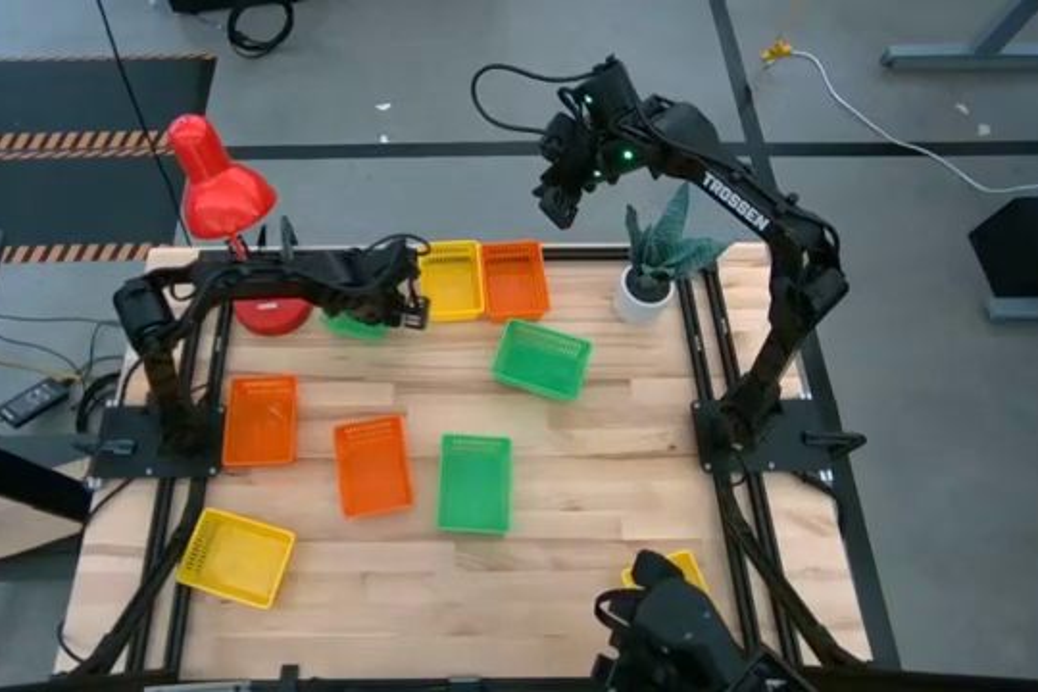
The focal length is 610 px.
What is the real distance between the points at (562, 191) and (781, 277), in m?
0.30
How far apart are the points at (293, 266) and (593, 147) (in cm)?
43.1
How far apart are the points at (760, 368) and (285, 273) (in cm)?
65.5
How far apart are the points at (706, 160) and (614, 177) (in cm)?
15.2
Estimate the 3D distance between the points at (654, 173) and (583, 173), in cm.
9.9
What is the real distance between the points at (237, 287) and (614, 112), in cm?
51.0
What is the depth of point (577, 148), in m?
0.82
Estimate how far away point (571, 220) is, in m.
0.84
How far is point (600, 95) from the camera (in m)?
0.75
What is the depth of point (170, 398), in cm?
85.9
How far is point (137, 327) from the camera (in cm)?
69.1
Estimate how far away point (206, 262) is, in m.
0.73
